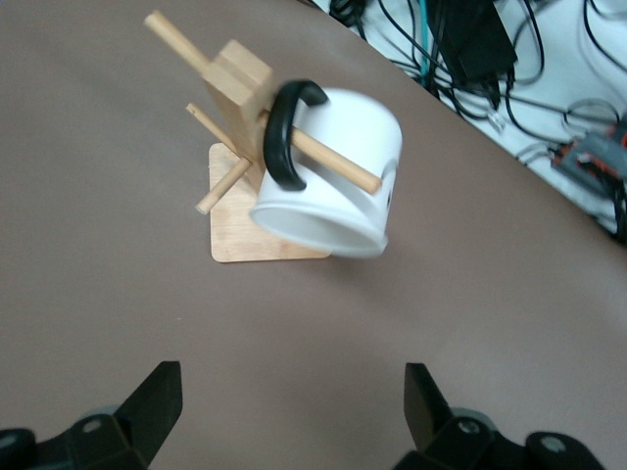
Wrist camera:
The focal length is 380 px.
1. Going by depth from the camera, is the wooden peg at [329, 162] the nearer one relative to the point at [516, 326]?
yes
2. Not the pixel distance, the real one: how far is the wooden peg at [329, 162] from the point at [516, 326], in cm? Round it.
distance from the wooden peg at [329, 162] to the point at [516, 326] is roughly 46 cm
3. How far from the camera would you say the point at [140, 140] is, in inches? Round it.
Seen from the camera, the point at [140, 140] lies at a depth of 20 in.
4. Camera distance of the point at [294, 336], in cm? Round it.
The camera is separated from the point at [294, 336] by 50 cm.
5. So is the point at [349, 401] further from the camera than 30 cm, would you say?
yes
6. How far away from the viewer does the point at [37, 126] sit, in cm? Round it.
The point at [37, 126] lies at roughly 50 cm from the camera.
